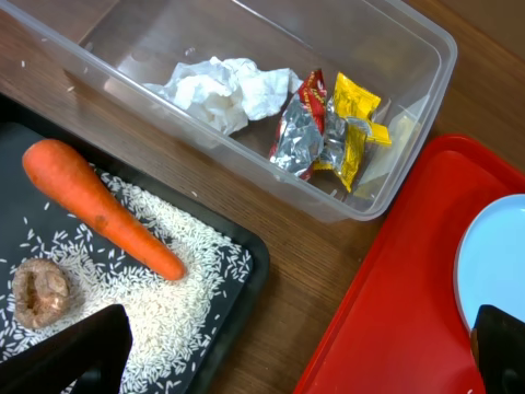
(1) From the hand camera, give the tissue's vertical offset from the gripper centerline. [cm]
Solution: 2.1 cm up
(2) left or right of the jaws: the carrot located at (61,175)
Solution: Left
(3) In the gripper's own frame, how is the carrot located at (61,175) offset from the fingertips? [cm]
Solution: 18.2 cm left / 2.9 cm down / 17.3 cm forward
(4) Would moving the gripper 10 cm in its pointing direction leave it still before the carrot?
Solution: Yes
